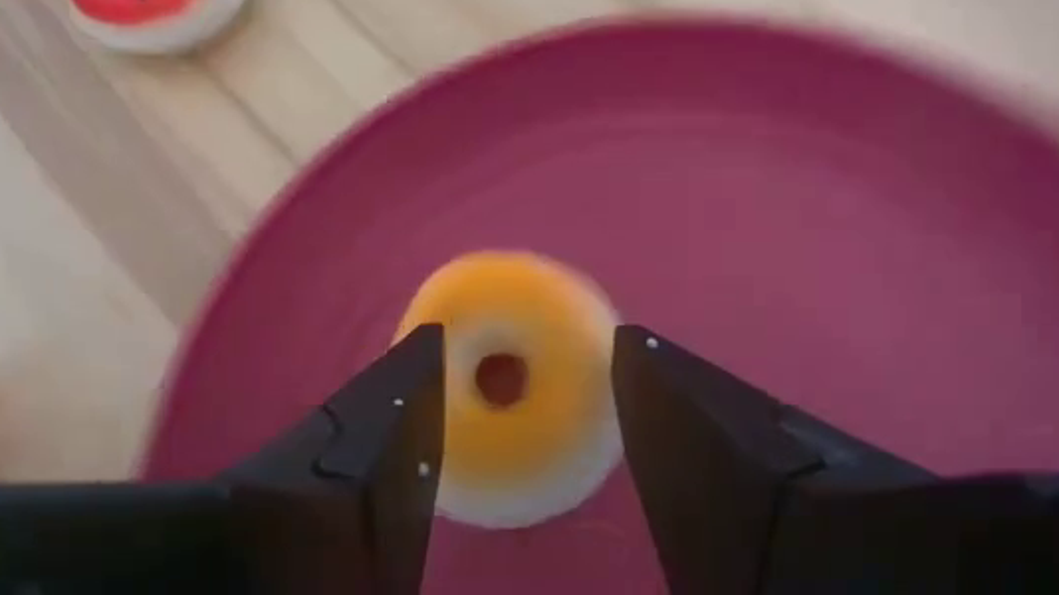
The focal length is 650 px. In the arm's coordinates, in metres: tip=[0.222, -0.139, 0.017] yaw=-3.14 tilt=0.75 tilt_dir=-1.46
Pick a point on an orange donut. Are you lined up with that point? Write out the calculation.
Orange donut: at (502, 379)
Going straight down, the gripper lands at: (541, 367)
Error right in the image ≈ -0.007 m
Error up in the image ≈ -0.002 m
Image right, in the arm's axes = (cos(yaw), sin(yaw)) = (cos(-3.14), sin(-3.14)) = (-1.000, -0.002)
Image up, in the arm's axes = (-sin(yaw), cos(yaw)) = (0.002, -1.000)
Move = error right · image right + error up · image up = -0.007 · (-1.000, -0.002) + (-0.002) · (0.002, -1.000) = (0.007, 0.002) m
Target = tip + move = (0.222, -0.139) + (0.007, 0.002) = (0.229, -0.137) m
Length of the move = √(0.007² + 0.002²) = 0.007 m
Lined up (within 0.02 m)? 0.007 < 0.02, so yes
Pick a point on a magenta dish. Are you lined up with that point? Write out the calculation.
Magenta dish: at (879, 219)
Going straight down, the gripper lands at: (541, 367)
Error right in the image ≈ 0.070 m
Error up in the image ≈ 0.030 m
Image right, in the arm's axes = (cos(yaw), sin(yaw)) = (cos(-3.14), sin(-3.14)) = (-1.000, -0.002)
Image up, in the arm's axes = (-sin(yaw), cos(yaw)) = (0.002, -1.000)
Move = error right · image right + error up · image up = 0.070 · (-1.000, -0.002) + 0.030 · (0.002, -1.000) = (-0.070, -0.030) m
Target = tip + move = (0.222, -0.139) + (-0.070, -0.030) = (0.152, -0.169) m
Length of the move = √((-0.070)² + (-0.030)²) = 0.076 m
Lined up (within 0.02 m)? 0.076 ≥ 0.02, so no
